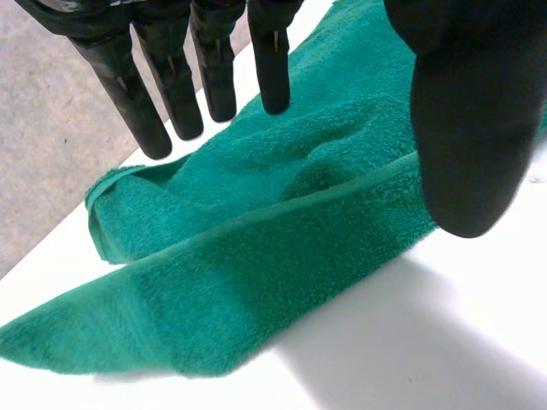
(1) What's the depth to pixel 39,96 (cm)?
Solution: approximately 58.9 centimeters
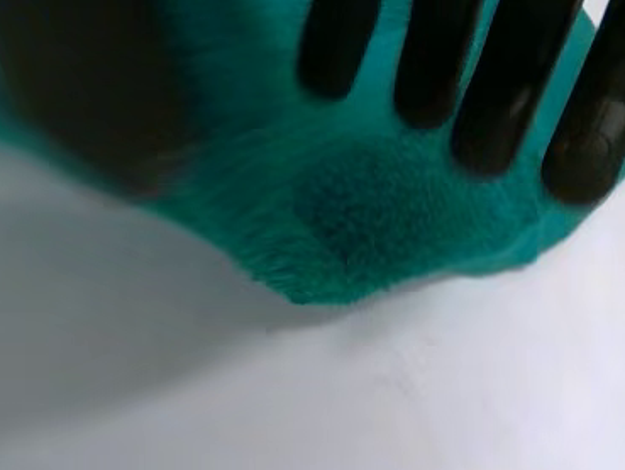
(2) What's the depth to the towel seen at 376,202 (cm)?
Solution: approximately 21.8 centimeters
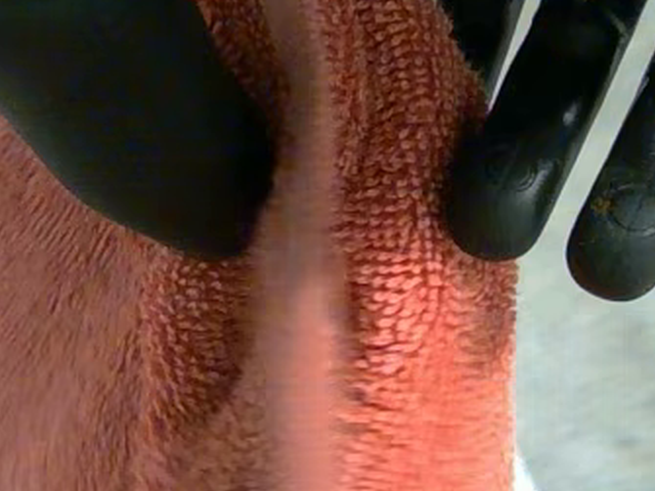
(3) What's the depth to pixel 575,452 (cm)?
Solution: approximately 68.9 centimeters
